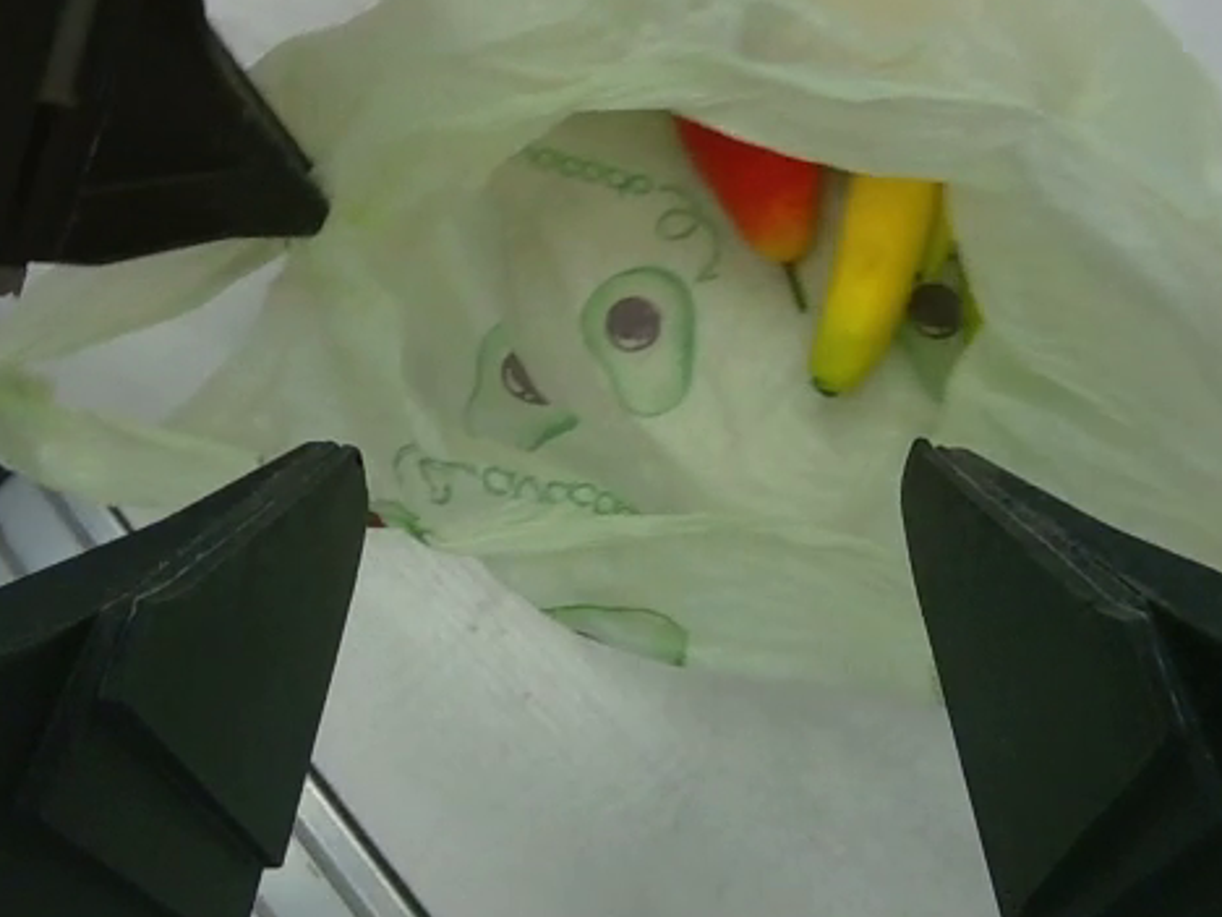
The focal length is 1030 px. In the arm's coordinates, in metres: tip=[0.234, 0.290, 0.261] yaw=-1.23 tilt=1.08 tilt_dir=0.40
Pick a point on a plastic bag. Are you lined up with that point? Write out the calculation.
Plastic bag: at (724, 487)
Going straight down, the gripper lands at: (688, 503)
Offset right in the image: about 0.014 m
Offset up in the image: about 0.006 m
Image right, in the arm's axes = (cos(yaw), sin(yaw)) = (cos(-1.23), sin(-1.23)) = (0.334, -0.942)
Image up, in the arm's axes = (-sin(yaw), cos(yaw)) = (0.942, 0.334)
Move = offset right * image right + offset up * image up = 0.014 * (0.334, -0.942) + 0.006 * (0.942, 0.334) = (0.010, -0.011) m
Goal = tip + move = (0.234, 0.290) + (0.010, -0.011) = (0.244, 0.279) m
Distance to move = sqrt(0.010^2 + (-0.011)^2) = 0.015 m
Lined up (within 0.02 m)? 0.015 < 0.02, so yes
